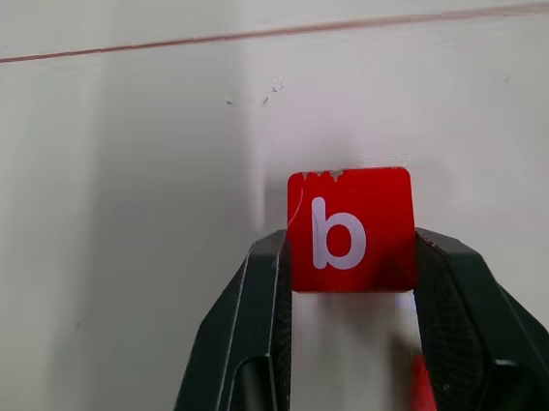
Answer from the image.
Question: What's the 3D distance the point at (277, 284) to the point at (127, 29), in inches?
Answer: It's about 5.7 inches.

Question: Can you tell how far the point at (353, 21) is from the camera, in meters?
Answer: I'd say 0.154 meters.

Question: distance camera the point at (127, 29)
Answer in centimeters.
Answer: I'd estimate 16.5 centimeters.

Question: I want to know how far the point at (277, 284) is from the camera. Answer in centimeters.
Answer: I'd say 7.2 centimeters.

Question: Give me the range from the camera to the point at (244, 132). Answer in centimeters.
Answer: It's about 14.2 centimeters away.

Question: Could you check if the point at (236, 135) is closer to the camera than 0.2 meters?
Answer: yep

